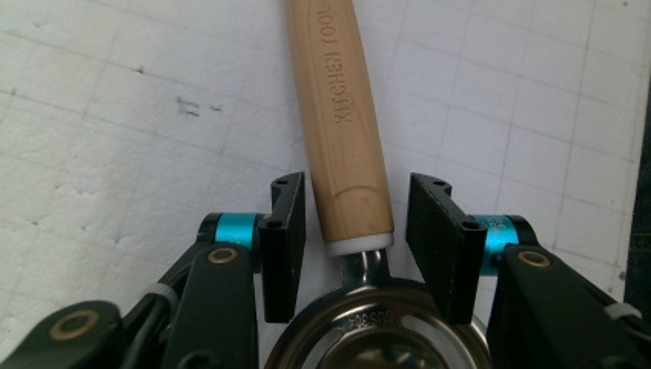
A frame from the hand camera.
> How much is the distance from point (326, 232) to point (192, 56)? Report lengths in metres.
0.077 m
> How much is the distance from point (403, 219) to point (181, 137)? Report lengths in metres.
0.079 m
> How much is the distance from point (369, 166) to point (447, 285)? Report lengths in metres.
0.037 m
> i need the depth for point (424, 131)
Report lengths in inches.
4.6 in
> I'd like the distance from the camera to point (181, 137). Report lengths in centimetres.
11.0 cm
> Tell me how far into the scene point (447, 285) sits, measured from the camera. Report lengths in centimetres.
7.2 cm
